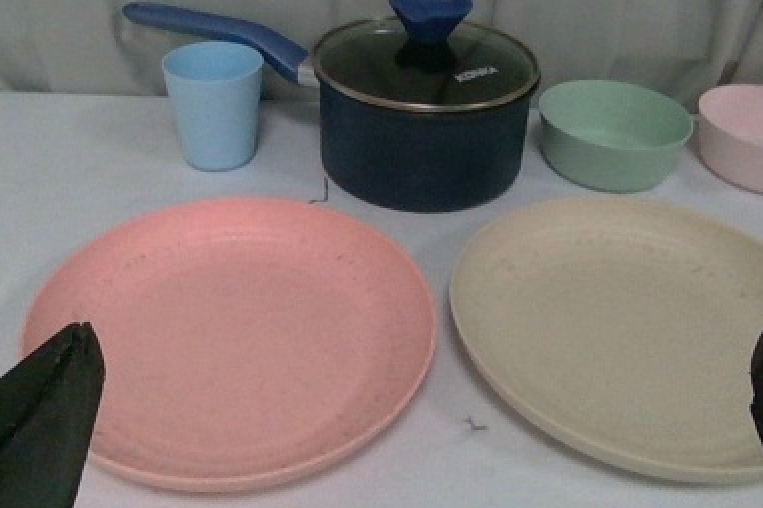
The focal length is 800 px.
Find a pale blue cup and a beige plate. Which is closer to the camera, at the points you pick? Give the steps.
Pale blue cup: at (211, 77), depth ≈ 63.5 cm
Beige plate: at (611, 317), depth ≈ 48.1 cm
Comparison: 48.1 < 63.5
Closer to the camera: beige plate
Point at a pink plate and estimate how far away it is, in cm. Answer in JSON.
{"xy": [265, 327], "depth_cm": 46.9}
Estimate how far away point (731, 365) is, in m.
0.446
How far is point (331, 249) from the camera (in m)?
0.518
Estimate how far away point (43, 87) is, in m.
0.728
